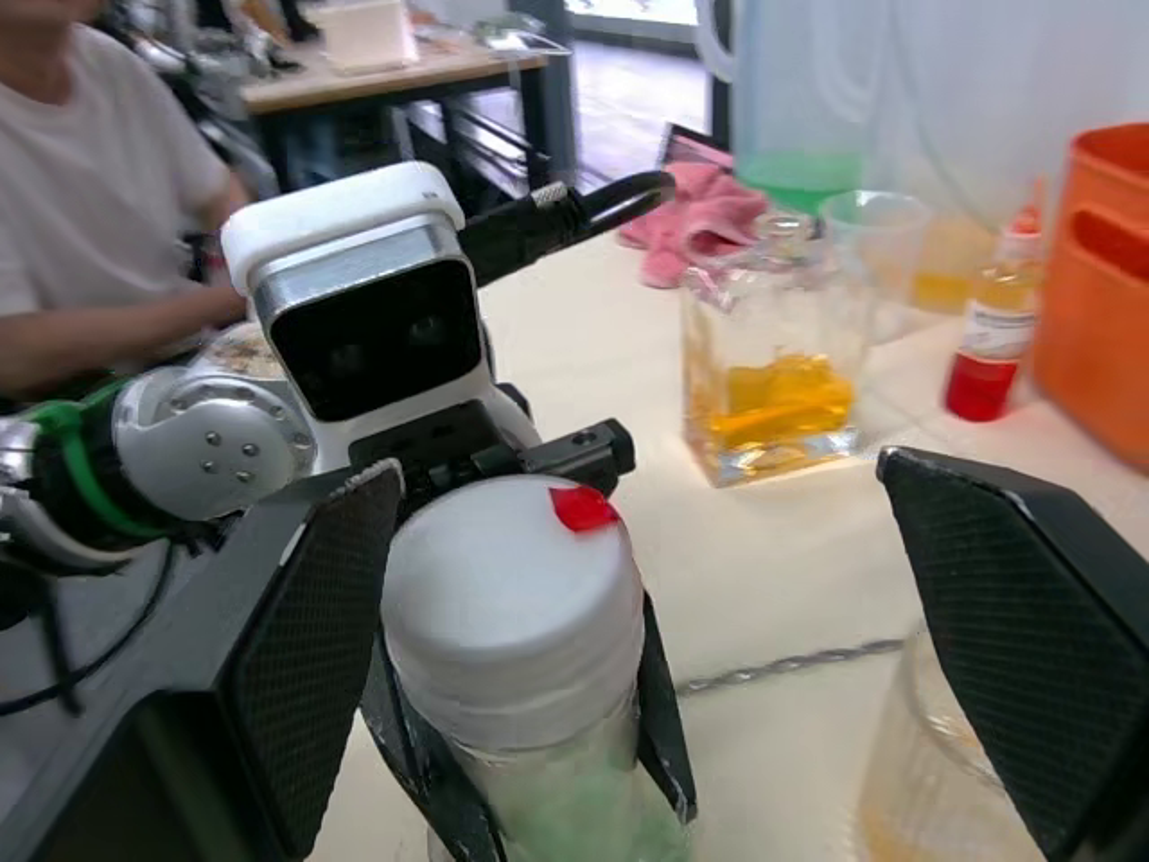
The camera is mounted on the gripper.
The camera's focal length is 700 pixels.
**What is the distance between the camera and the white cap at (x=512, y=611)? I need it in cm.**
9.6 cm

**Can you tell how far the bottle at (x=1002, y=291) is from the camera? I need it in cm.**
39.7 cm

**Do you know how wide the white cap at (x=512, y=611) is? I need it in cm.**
3.8 cm

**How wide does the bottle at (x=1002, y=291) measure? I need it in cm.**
3.6 cm

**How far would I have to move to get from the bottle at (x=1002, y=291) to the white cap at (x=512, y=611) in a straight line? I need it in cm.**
40.6 cm

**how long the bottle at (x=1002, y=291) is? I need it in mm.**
131 mm

